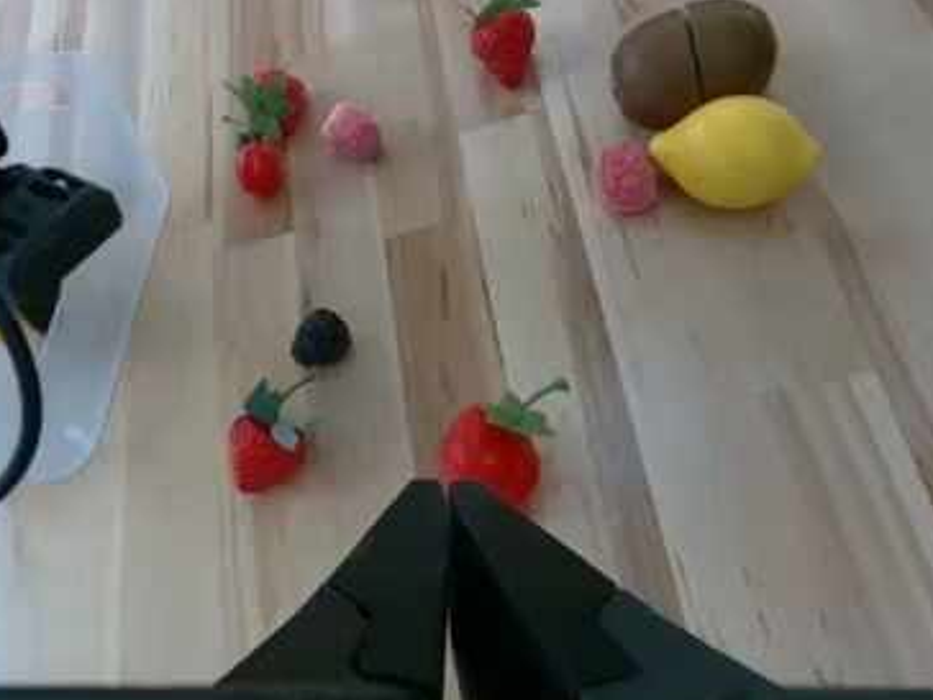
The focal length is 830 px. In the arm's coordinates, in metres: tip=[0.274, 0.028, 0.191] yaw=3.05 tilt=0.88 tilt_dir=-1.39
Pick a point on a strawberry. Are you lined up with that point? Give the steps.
Strawberry: at (265, 439)
Going straight down, the gripper lands at: (599, 698)
Gap right in the picture ~ -0.119 m
Gap up in the picture ~ 0.101 m
Picture right, in the arm's axes = (cos(yaw), sin(yaw)) = (cos(3.05), sin(3.05)) = (-0.996, 0.091)
Picture up, in the arm's axes = (-sin(yaw), cos(yaw)) = (-0.091, -0.996)
Move = gap right * picture right + gap up * picture up = -0.119 * (-0.996, 0.091) + 0.101 * (-0.091, -0.996) = (0.109, -0.111) m
Target = tip + move = (0.274, 0.028) + (0.109, -0.111) = (0.383, -0.083) m
Distance to move = sqrt(0.109**2 + (-0.111)**2) = 0.156 m
Lined up (within 0.02 m)? 0.156 >= 0.02, so no
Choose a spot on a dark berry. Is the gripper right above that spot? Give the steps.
Dark berry: at (321, 337)
Going straight down, the gripper lands at: (599, 698)
Gap right in the picture ~ -0.096 m
Gap up in the picture ~ 0.144 m
Picture right, in the arm's axes = (cos(yaw), sin(yaw)) = (cos(3.05), sin(3.05)) = (-0.996, 0.091)
Picture up, in the arm's axes = (-sin(yaw), cos(yaw)) = (-0.091, -0.996)
Move = gap right * picture right + gap up * picture up = -0.096 * (-0.996, 0.091) + 0.144 * (-0.091, -0.996) = (0.083, -0.152) m
Target = tip + move = (0.274, 0.028) + (0.083, -0.152) = (0.357, -0.124) m
Distance to move = sqrt(0.083**2 + (-0.152)**2) = 0.173 m
Lined up (within 0.02 m)? 0.173 >= 0.02, so no
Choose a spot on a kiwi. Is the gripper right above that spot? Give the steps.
Kiwi: at (693, 55)
Going straight down, the gripper lands at: (599, 698)
Gap right in the picture ~ 0.068 m
Gap up in the picture ~ 0.232 m
Picture right, in the arm's axes = (cos(yaw), sin(yaw)) = (cos(3.05), sin(3.05)) = (-0.996, 0.091)
Picture up, in the arm's axes = (-sin(yaw), cos(yaw)) = (-0.091, -0.996)
Move = gap right * picture right + gap up * picture up = 0.068 * (-0.996, 0.091) + 0.232 * (-0.091, -0.996) = (-0.089, -0.225) m
Target = tip + move = (0.274, 0.028) + (-0.089, -0.225) = (0.185, -0.197) m
Distance to move = sqrt((-0.089)**2 + (-0.225)**2) = 0.242 m
Lined up (within 0.02 m)? 0.242 >= 0.02, so no
